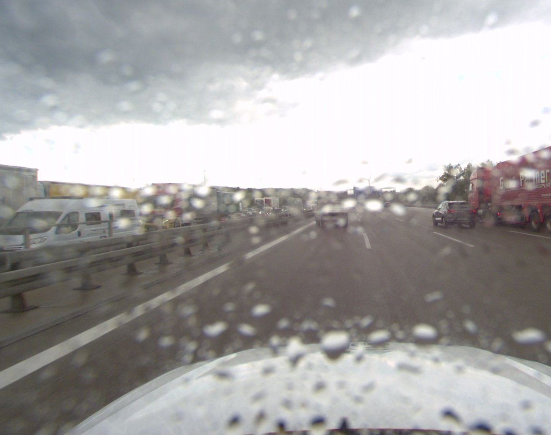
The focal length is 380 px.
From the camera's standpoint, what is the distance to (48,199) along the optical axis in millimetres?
16754

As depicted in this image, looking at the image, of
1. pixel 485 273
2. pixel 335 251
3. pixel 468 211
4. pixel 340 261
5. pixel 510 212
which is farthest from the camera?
pixel 510 212

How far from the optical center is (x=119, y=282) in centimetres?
777

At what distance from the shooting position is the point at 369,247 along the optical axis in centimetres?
1207

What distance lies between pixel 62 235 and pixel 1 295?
33.5 feet

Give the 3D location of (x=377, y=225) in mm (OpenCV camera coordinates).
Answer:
(6634, 502, 23461)

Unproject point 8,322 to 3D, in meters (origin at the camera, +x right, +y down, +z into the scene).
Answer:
(-3.16, 1.25, 5.48)

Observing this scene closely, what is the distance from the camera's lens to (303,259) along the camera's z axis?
10.1 meters

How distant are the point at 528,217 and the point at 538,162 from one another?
3.01 m

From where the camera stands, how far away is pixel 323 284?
22.6ft

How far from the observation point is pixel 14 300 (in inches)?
257

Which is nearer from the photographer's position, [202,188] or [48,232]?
[48,232]

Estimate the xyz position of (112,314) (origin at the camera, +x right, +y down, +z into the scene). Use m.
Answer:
(-2.15, 1.30, 5.87)

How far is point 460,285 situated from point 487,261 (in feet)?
9.17

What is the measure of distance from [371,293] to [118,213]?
1457cm

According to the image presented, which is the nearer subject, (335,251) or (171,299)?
(171,299)

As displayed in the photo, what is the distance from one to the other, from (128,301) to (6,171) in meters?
14.9

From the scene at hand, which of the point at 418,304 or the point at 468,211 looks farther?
the point at 468,211

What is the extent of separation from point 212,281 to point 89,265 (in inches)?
80.2

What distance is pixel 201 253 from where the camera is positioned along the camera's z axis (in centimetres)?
1160

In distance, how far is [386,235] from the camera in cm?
1612

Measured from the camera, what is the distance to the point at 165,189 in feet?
104

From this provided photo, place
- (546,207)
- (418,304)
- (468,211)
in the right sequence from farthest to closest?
(468,211) → (546,207) → (418,304)
